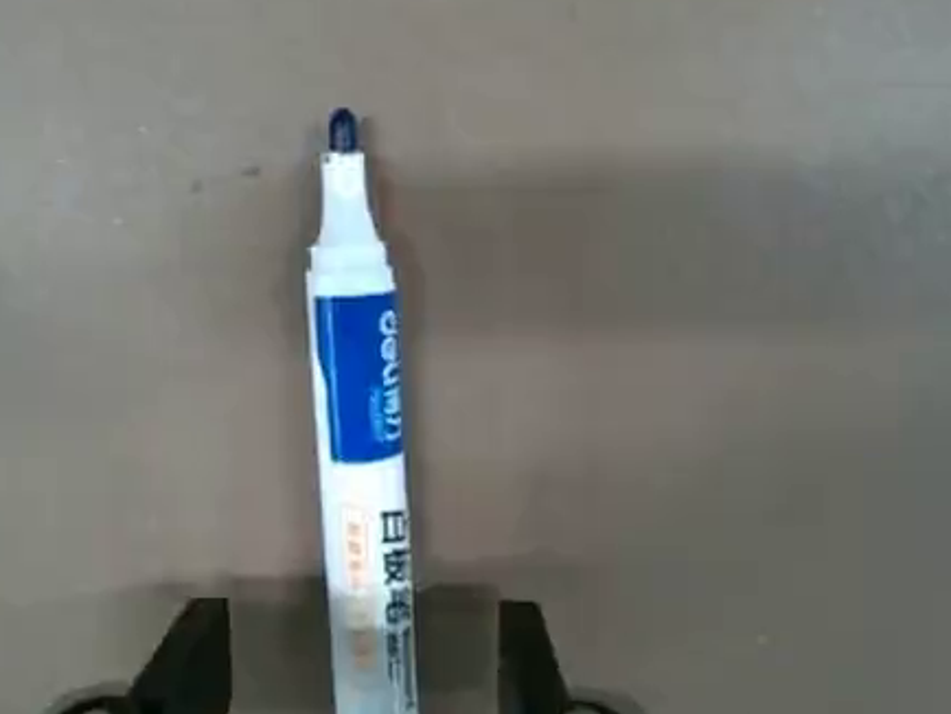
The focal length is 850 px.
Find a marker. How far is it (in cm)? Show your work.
Position in the image: (351, 303)
Edge pixels: (322, 491), (405, 485)
Span in the image = sqrt((405 - 322)**2 + (491 - 485)**2) = 83 px
Real span ~ 1.4 cm
Depth = focal length * real span / span in the image = 850 * 1.4 / 83 = 14.3 cm
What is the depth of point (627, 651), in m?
0.16
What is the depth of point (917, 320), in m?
0.15
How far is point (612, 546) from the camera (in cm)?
16.0
